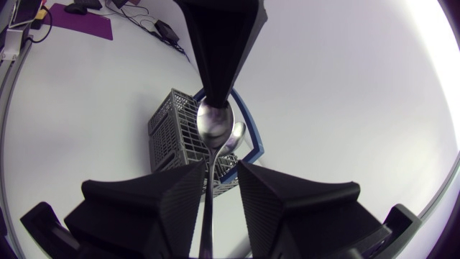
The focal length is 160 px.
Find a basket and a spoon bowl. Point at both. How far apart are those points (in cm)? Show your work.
Basket: pixel (172, 123), depth ≈ 30.2 cm
Spoon bowl: pixel (214, 120), depth ≈ 11.9 cm
Offset in the image plane ≈ 9.0 cm
Depth offset = 30.2 - 11.9 = 18.3 cm
Distance = sqrt(offset in the image plane^2 + depth offset^2) = sqrt(9.0^2 + 18.3^2) = 20.4 cm
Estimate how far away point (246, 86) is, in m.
0.827
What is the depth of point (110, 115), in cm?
30.7
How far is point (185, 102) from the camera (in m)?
0.361
